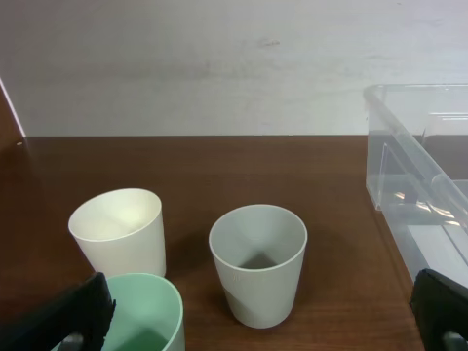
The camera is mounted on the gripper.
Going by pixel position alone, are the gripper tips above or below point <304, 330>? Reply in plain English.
In the picture, the gripper tips are above point <304, 330>.

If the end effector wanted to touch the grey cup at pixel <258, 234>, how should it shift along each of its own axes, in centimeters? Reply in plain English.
In gripper coordinates, the offset from the fingertips to the grey cup at pixel <258, 234> is 0.6 centimeters to the left, 10.4 centimeters down and 16.8 centimeters forward.

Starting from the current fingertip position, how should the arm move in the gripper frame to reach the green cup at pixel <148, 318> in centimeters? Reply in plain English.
The green cup at pixel <148, 318> is 8.6 centimeters to the left, 12.5 centimeters down and 9.2 centimeters forward.

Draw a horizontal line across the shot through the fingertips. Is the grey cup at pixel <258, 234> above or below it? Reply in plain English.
The grey cup at pixel <258, 234> appears above the fingertips in the shot.

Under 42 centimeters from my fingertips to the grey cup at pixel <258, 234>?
Yes.

